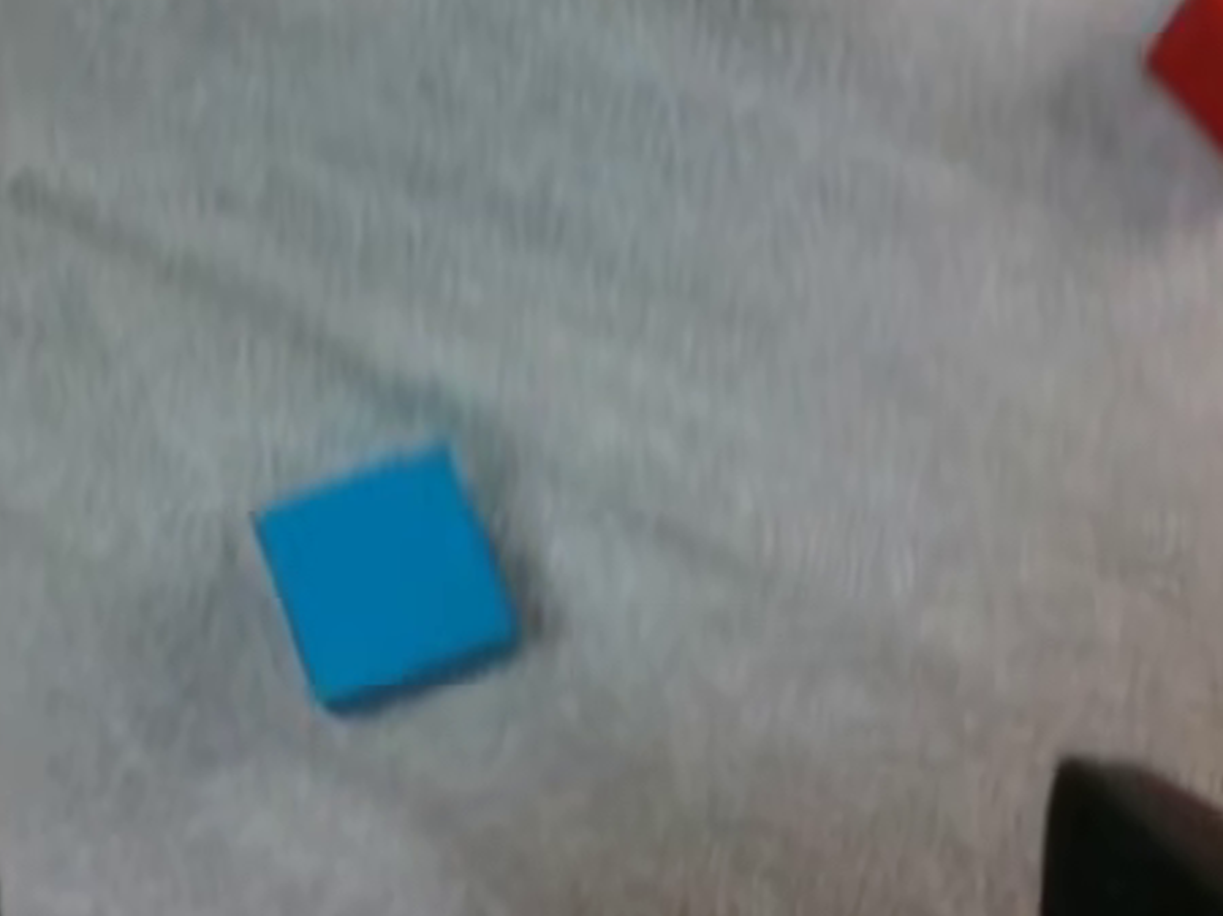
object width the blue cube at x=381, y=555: 4 cm.
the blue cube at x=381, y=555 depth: 31 cm.
